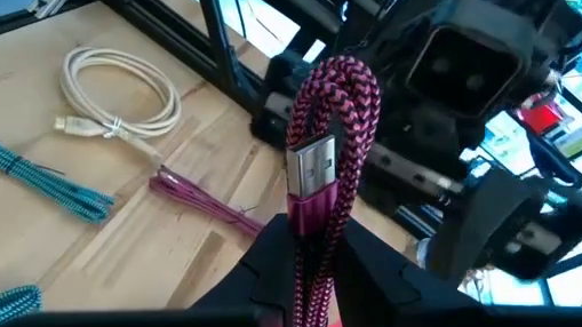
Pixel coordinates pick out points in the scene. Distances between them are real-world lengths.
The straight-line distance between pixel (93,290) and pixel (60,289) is 1.0 inches.
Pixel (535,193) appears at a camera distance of 6.9 inches.
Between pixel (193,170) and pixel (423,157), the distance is 12.2 inches.
